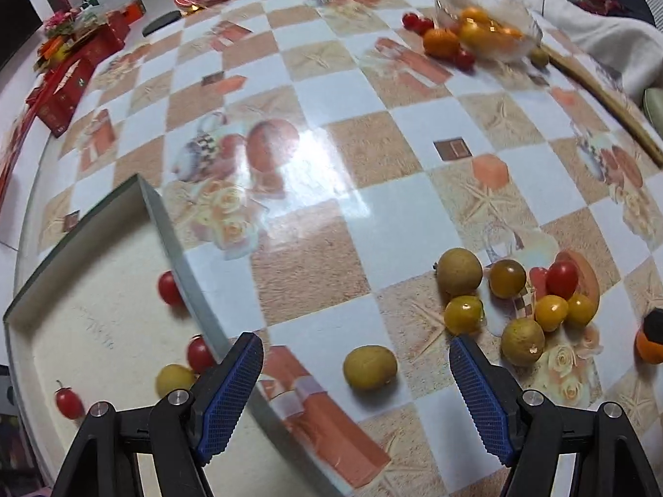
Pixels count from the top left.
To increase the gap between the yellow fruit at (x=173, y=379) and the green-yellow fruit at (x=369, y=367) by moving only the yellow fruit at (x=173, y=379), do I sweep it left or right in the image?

Left

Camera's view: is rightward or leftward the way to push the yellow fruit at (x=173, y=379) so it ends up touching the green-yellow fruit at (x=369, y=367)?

Rightward

